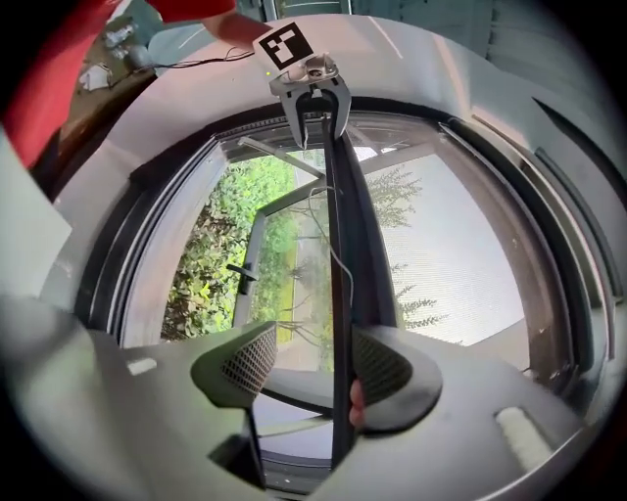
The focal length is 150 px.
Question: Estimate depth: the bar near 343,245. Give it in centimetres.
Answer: 11.3

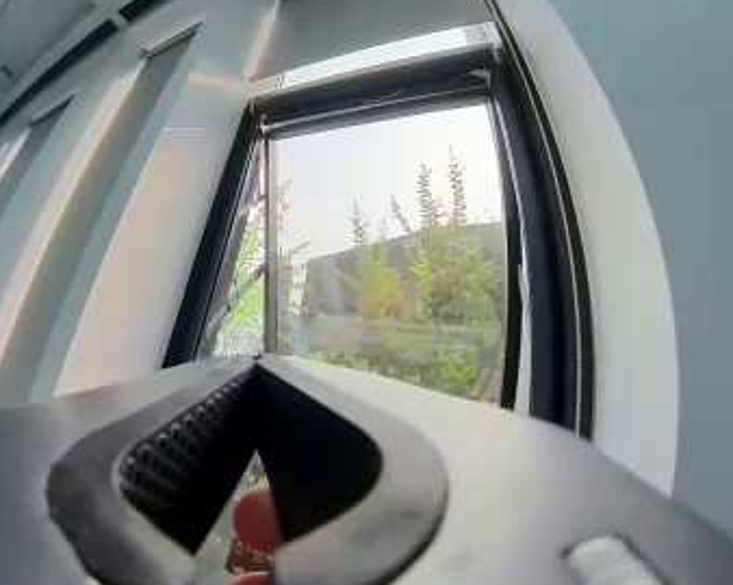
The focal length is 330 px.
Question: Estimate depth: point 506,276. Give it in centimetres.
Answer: 81.2

